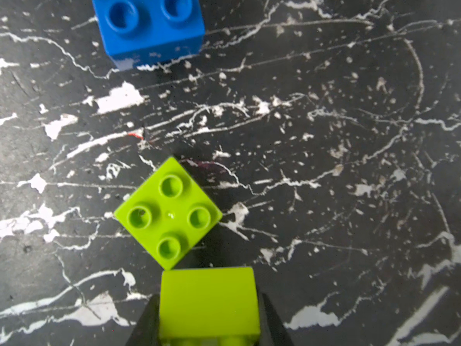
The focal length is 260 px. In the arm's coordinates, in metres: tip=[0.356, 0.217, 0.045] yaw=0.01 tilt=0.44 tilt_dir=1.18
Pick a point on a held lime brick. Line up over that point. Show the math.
Held lime brick: pixel (207, 288)
Spot straight below the gripper: (214, 307)
Offset right in the image ≈ -0.004 m
Offset up in the image ≈ 0.013 m
Image right, in the arm's axes = (cos(yaw), sin(yaw)) = (cos(0.01), sin(0.01)) = (1.000, 0.010)
Image up, in the arm's axes = (-sin(yaw), cos(yaw)) = (-0.010, 1.000)
Move = offset right × image right + offset up × image up = -0.004 × (1.000, 0.010) + 0.013 × (-0.010, 1.000) = (-0.004, 0.013) m
Goal = tip + move = (0.356, 0.217) + (-0.004, 0.013) = (0.352, 0.230) m
Length of the move = √((-0.004)² + 0.013²) = 0.014 m
Lined up to begin with (within 0.02 m)? 0.014 < 0.02, so yes
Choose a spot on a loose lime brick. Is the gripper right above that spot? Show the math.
Loose lime brick: pixel (168, 214)
Spot straight below the gripper: (214, 307)
Offset right in the image ≈ -0.016 m
Offset up in the image ≈ 0.029 m
Image right, in the arm's axes = (cos(yaw), sin(yaw)) = (cos(0.01), sin(0.01)) = (1.000, 0.010)
Image up, in the arm's axes = (-sin(yaw), cos(yaw)) = (-0.010, 1.000)
Move = offset right × image right + offset up × image up = -0.016 × (1.000, 0.010) + 0.029 × (-0.010, 1.000) = (-0.016, 0.029) m
Goal = tip + move = (0.356, 0.217) + (-0.016, 0.029) = (0.340, 0.246) m
Length of the move = √((-0.016)² + 0.029²) = 0.033 m
Lined up (within 0.02 m)? 0.033 ≥ 0.02, so no
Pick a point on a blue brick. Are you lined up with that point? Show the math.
Blue brick: pixel (151, 24)
Spot straight below the gripper: (214, 307)
Offset right in the image ≈ -0.021 m
Offset up in the image ≈ 0.089 m
Image right, in the arm's axes = (cos(yaw), sin(yaw)) = (cos(0.01), sin(0.01)) = (1.000, 0.010)
Image up, in the arm's axes = (-sin(yaw), cos(yaw)) = (-0.010, 1.000)
Move = offset right × image right + offset up × image up = -0.021 × (1.000, 0.010) + 0.089 × (-0.010, 1.000) = (-0.022, 0.089) m
Goal = tip + move = (0.356, 0.217) + (-0.022, 0.089) = (0.334, 0.306) m
Length of the move = √((-0.022)² + 0.089²) = 0.092 m
Lined up (within 0.02 m)? 0.092 ≥ 0.02, so no
